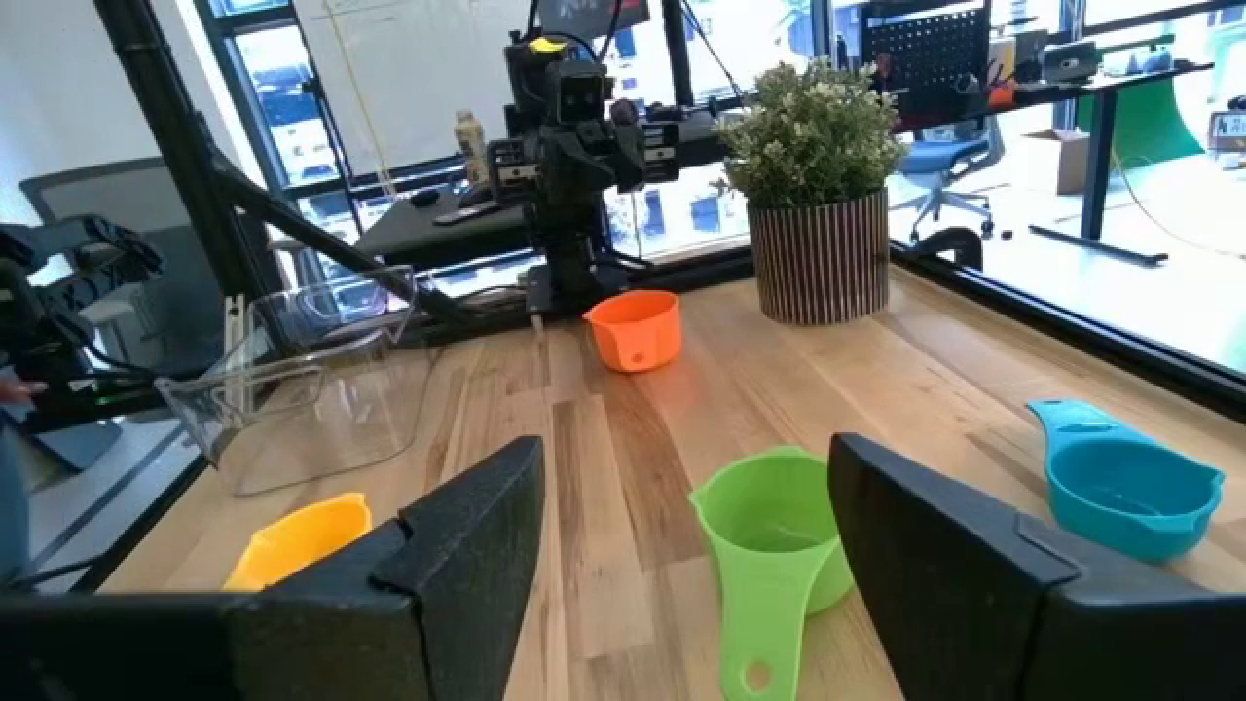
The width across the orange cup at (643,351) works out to 0.079 metres.
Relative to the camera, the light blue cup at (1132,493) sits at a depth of 0.312 metres.
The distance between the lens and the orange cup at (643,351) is 0.579 metres.
